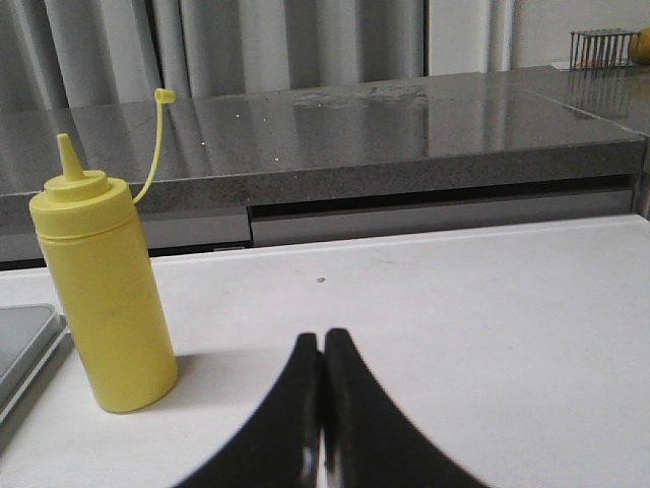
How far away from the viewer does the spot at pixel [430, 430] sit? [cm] Roughly 33.3cm.
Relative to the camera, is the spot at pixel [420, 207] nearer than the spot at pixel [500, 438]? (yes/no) No
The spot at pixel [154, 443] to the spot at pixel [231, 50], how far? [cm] Somewhere around 99.5cm.
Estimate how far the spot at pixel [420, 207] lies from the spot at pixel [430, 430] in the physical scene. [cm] Approximately 32.2cm.
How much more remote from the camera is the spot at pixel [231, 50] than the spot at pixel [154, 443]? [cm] The spot at pixel [231, 50] is farther by 81.5cm.
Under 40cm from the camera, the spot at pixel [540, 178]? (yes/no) No
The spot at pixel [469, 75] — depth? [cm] 109.0cm from the camera.
